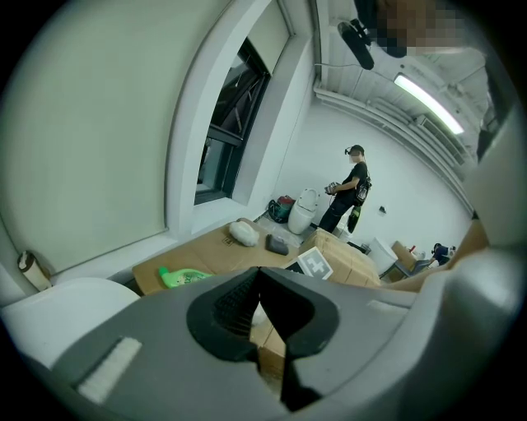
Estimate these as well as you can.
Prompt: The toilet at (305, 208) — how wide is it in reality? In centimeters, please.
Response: approx. 44.1 cm

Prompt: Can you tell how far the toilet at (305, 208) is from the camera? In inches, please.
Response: approx. 89.9 in

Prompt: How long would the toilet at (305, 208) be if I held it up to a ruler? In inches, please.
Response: approx. 34.4 in

